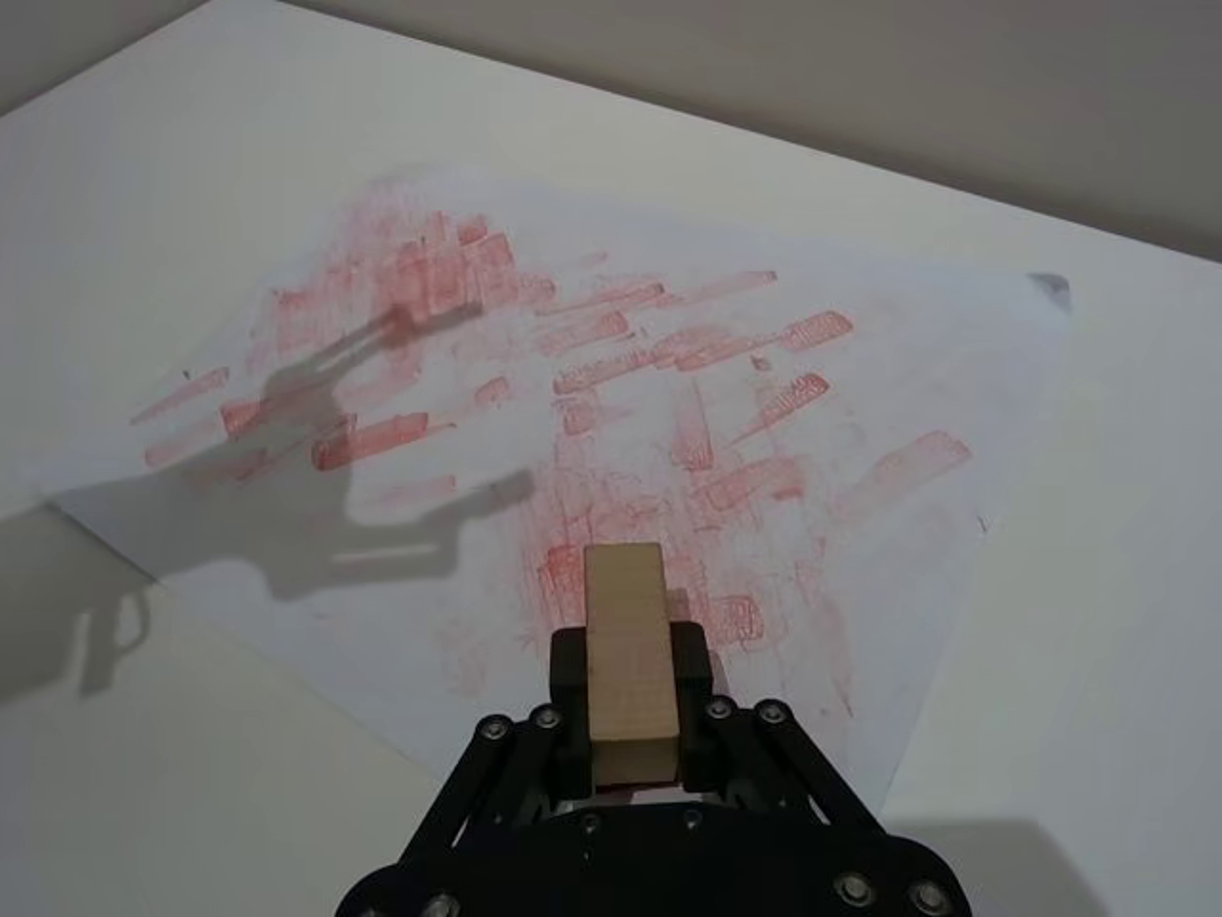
[INFO] width of the small light-tan wooden block stamp (metres): 0.017
[INFO] farther one between the paper and the small light-tan wooden block stamp: paper
[INFO] the small light-tan wooden block stamp length (metres): 0.050
